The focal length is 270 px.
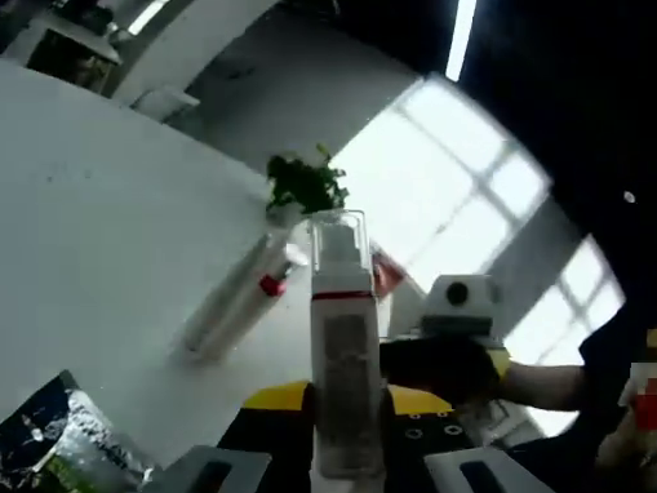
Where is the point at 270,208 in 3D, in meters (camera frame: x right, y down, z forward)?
(-0.225, -0.149, 1.043)

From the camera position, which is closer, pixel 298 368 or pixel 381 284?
pixel 298 368

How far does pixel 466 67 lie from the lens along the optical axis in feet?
7.119

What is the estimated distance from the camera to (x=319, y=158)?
2.619m

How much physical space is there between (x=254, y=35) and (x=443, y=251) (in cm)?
356.8

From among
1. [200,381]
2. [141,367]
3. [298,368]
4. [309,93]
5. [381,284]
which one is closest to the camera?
[141,367]

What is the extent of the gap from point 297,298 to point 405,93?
263.7 cm

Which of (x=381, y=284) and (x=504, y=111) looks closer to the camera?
(x=381, y=284)

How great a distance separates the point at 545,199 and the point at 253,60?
12.048 feet

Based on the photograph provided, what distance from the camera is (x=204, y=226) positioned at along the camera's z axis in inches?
22.24

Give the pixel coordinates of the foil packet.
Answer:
(50, 458)

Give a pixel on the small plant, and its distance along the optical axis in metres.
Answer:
(305, 183), 1.004 metres

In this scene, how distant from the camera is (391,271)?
1610 mm

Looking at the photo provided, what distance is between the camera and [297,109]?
105.02 inches

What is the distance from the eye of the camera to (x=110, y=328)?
0.206 m

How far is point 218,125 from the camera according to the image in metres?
2.844

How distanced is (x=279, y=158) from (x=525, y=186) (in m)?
2.429

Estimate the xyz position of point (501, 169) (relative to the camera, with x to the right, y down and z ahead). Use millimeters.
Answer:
(1681, -778, 2223)

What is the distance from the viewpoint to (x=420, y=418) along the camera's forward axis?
0.239 ft
